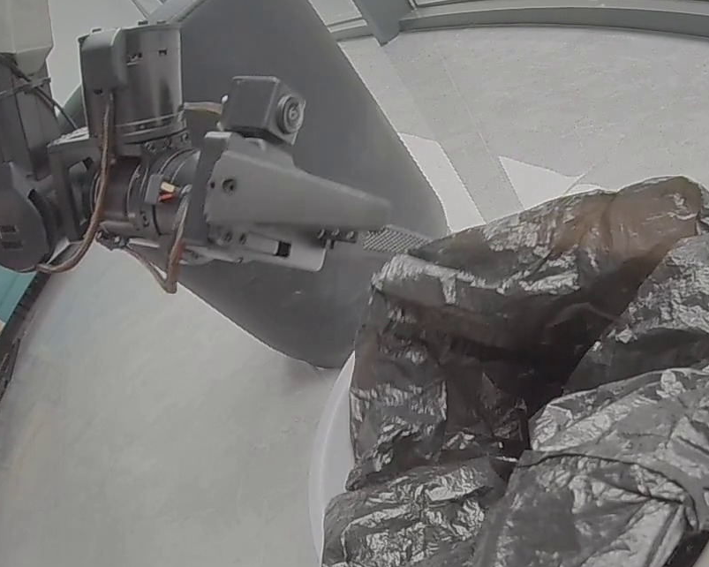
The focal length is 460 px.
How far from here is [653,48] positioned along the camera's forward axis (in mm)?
712

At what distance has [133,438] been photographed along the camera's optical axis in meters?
1.083

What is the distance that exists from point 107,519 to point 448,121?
1144 mm

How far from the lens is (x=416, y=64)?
1277 mm

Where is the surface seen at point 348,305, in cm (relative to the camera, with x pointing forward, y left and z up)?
(53.6, 0.8, -2.4)

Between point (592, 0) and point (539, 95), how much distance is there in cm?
32.3

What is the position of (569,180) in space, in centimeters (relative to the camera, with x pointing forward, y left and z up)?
(60.6, -28.8, 15.7)

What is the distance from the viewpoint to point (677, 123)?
55.3 cm

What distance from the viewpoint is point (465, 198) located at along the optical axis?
0.728 m

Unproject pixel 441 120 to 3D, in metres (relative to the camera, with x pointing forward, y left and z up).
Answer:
(0.952, -0.162, 0.338)

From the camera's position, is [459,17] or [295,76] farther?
[459,17]

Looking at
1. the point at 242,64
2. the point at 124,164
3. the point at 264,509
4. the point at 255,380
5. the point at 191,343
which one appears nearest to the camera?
the point at 124,164

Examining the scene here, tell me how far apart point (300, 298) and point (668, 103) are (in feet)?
1.966

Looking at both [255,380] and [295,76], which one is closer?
[295,76]

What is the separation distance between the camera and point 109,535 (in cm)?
94.4

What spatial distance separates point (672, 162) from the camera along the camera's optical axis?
1.684 feet

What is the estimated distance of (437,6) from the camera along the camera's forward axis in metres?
1.404

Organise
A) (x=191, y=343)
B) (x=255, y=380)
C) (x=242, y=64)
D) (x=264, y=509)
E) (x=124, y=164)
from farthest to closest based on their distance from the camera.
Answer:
1. (x=191, y=343)
2. (x=255, y=380)
3. (x=264, y=509)
4. (x=242, y=64)
5. (x=124, y=164)

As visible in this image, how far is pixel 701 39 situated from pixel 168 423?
1291 mm

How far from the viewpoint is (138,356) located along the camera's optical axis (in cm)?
134.2

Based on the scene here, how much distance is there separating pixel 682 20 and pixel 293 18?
735 mm

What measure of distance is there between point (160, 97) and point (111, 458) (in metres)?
1.146

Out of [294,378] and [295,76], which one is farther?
[294,378]
